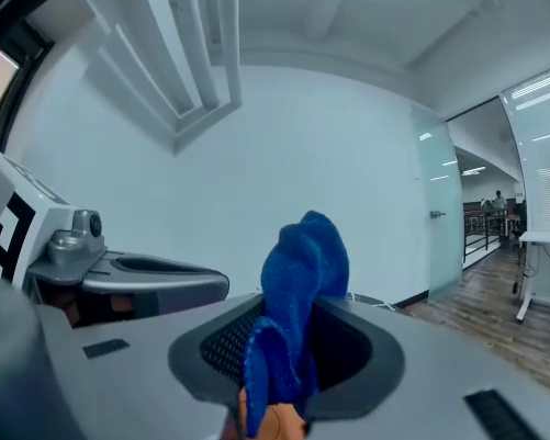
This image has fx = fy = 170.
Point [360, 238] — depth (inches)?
Somewhere near 51.2 in.

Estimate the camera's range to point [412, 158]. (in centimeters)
About 137.4 cm from the camera.

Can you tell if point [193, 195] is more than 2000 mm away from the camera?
No.

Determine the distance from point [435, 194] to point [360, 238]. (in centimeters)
About 117.0 cm.

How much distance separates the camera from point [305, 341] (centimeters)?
About 8.9 cm from the camera.

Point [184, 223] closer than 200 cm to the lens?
Yes.

